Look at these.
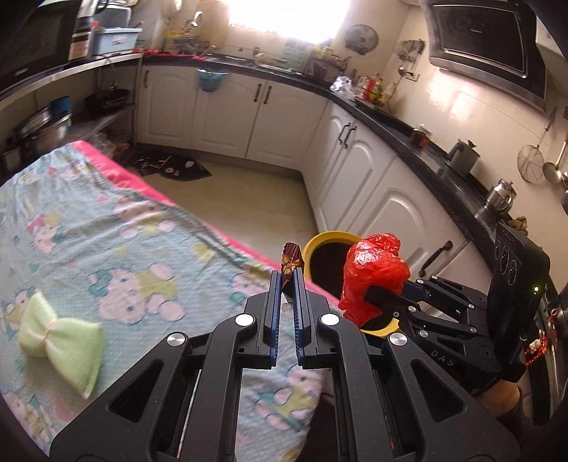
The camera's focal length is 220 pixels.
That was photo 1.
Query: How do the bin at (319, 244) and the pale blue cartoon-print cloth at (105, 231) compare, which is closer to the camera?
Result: pale blue cartoon-print cloth
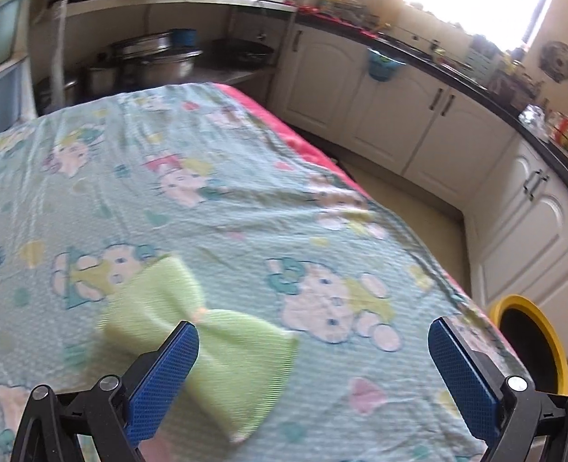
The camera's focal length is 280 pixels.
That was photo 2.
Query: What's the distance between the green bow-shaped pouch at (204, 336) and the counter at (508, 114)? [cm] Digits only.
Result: 151.3
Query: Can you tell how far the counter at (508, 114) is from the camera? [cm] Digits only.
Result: 95.4
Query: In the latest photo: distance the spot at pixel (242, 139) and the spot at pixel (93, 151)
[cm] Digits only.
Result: 21.9
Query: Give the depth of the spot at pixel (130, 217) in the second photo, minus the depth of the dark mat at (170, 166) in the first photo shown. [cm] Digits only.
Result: -102.7
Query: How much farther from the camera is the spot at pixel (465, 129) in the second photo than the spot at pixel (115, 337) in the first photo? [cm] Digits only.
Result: 94.7
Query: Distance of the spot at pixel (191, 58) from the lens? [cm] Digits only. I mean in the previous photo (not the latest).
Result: 92.2
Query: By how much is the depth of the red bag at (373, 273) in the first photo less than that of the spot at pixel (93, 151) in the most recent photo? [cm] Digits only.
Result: 15.7
